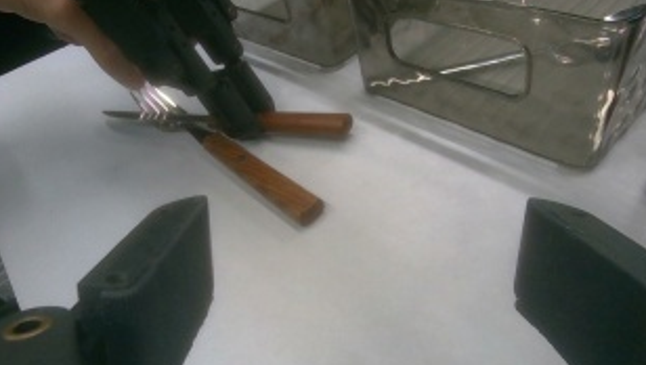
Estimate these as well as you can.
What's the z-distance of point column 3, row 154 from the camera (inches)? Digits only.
13.7
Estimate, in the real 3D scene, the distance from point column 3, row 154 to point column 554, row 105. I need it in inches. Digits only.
14.9
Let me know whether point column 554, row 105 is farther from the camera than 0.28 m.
nope
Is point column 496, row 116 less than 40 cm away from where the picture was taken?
yep
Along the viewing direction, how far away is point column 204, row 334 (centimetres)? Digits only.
19.9
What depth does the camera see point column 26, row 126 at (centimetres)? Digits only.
37.2
